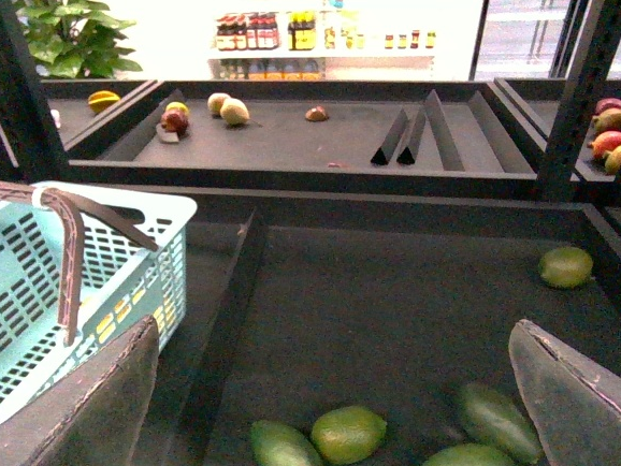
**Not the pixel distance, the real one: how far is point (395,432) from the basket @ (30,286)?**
About 550 mm.

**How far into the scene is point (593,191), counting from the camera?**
Around 815 mm.

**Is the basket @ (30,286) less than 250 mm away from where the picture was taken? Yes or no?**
No

